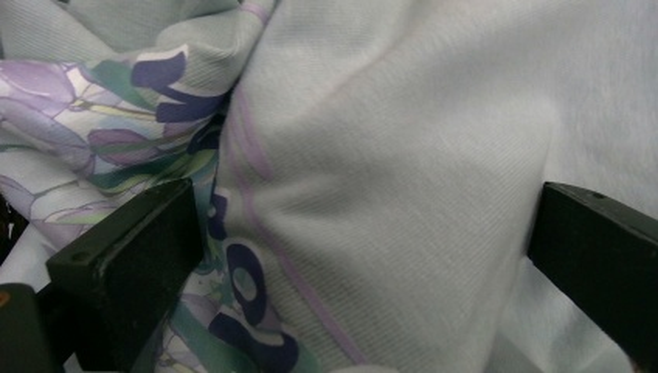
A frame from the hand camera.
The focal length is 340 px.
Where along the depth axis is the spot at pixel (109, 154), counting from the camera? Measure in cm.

8.4 cm.

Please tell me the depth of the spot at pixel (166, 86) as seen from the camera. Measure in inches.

3.1 in.

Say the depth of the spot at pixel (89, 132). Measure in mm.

80 mm.

